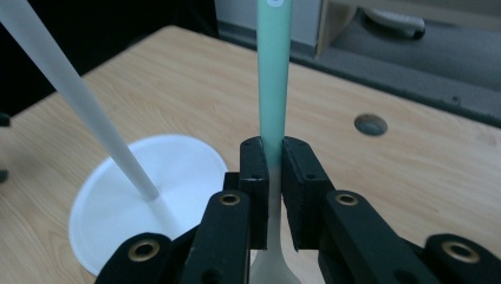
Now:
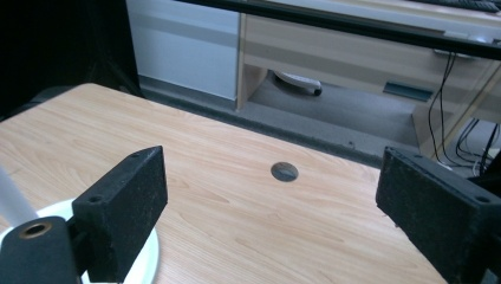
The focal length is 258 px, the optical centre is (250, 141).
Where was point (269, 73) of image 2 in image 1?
[358, 13]
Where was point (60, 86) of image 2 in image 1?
[149, 34]
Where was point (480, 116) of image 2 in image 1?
out of view
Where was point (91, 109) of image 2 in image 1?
[172, 52]
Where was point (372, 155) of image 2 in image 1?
[485, 115]
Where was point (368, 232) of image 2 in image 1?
[475, 206]
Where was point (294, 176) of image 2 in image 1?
[382, 131]
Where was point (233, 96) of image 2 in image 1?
[313, 41]
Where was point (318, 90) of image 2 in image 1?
[420, 32]
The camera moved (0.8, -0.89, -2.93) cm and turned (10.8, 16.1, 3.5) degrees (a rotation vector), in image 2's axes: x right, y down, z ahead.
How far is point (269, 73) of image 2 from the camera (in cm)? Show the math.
Match in image 1: (358, 13)
Lens distortion: small
Corrected for the turn = (358, 13) rotated by (-10.8, -16.1, -3.5) degrees = (270, 72)
Shift in x = 270 - 269 = 1 px, too small to triangulate
Depth ≈ 206.9 cm
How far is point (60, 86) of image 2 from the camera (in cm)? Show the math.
Match in image 1: (149, 34)
Lens distortion: small
Corrected for the turn = (149, 34) rotated by (-10.8, -16.1, -3.5) degrees = (56, 84)
Shift in x = 56 - 60 = -4 px, too small to triangulate
Depth ≈ 153.4 cm
